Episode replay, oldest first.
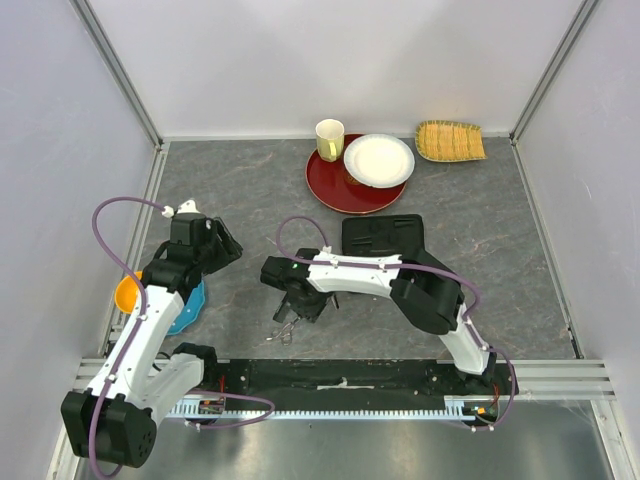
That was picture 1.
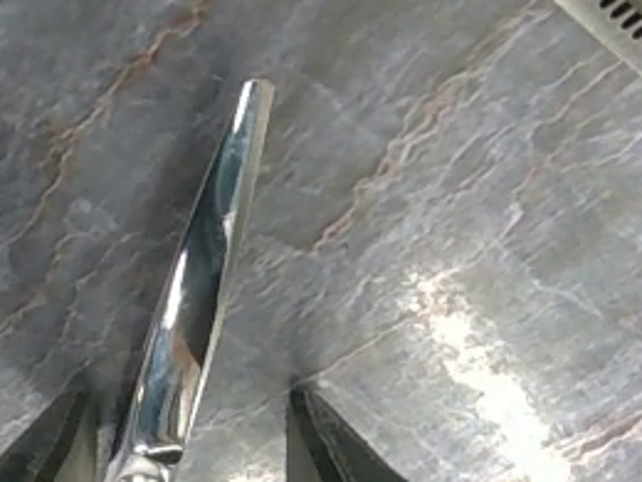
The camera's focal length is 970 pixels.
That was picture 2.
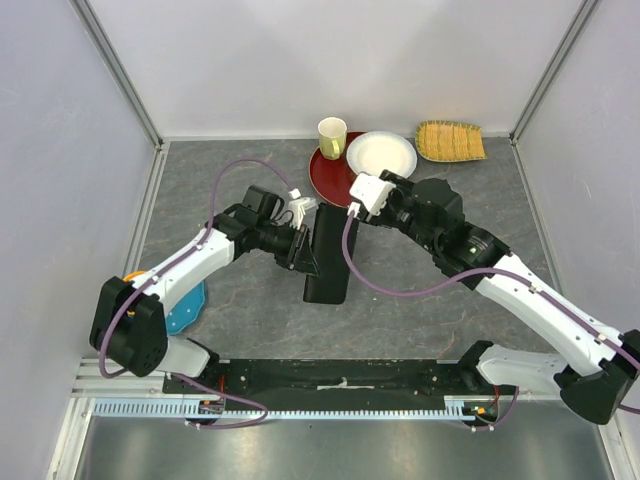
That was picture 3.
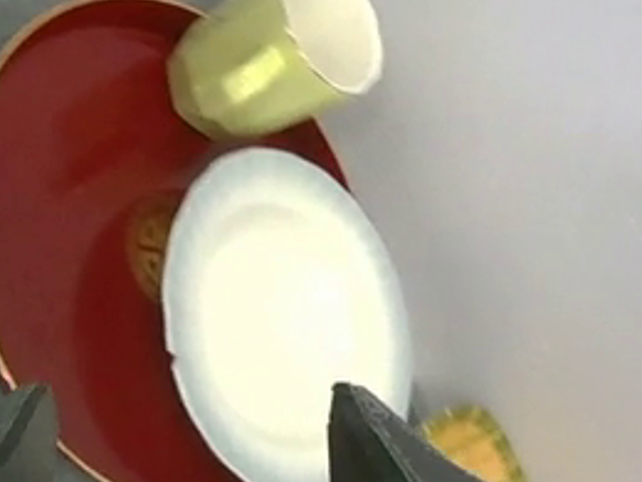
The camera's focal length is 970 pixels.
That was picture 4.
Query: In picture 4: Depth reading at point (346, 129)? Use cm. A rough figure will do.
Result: 69 cm
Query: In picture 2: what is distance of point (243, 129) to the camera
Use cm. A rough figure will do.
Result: 12 cm
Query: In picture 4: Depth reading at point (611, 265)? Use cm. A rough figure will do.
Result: 62 cm
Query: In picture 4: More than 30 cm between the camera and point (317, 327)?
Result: yes
